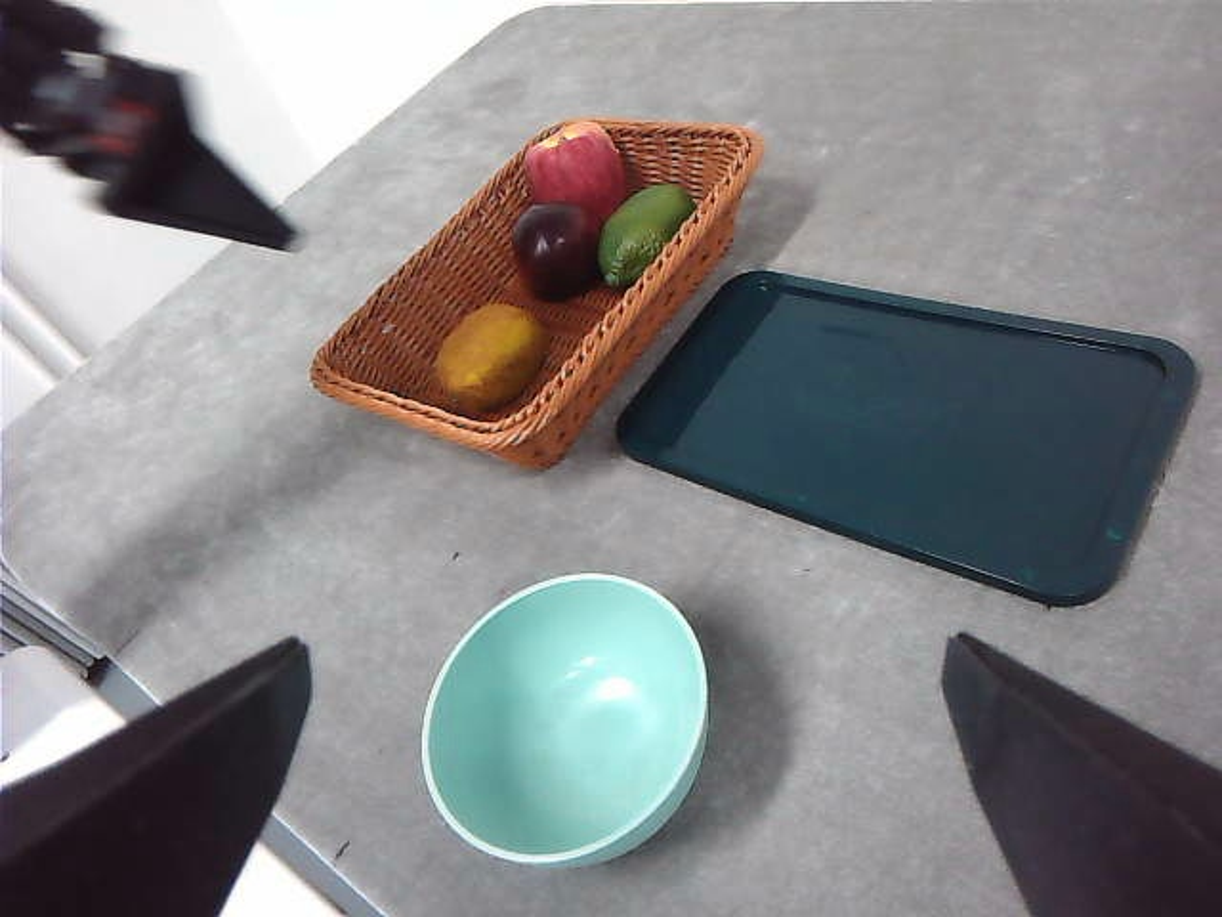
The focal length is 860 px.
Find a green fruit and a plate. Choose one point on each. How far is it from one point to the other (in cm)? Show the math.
Green fruit: at (644, 230), depth ≈ 53.5 cm
Plate: at (919, 428), depth ≈ 44.4 cm
Offset in the image plane ≈ 18.8 cm
Depth offset = 53.5 - 44.4 = 9.1 cm
Total distance = √(offset in the image plane² + depth offset²) = √(18.8² + 9.1²) = 20.9 cm
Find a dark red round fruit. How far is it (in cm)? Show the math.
Pixel: (554, 245)
Edge pixels: (555, 203), (555, 300)
Size in pixels = 300 - 203 = 97 px
Physical size ≈ 6.2 cm
Distance from the camera = focal length × physical size / size in pixels = 860 × 6.2 / 97 = 55.0 cm
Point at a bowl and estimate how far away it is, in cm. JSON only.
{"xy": [566, 719], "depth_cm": 38.8}
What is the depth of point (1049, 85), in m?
0.608
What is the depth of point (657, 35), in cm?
84.6
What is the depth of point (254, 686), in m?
0.107
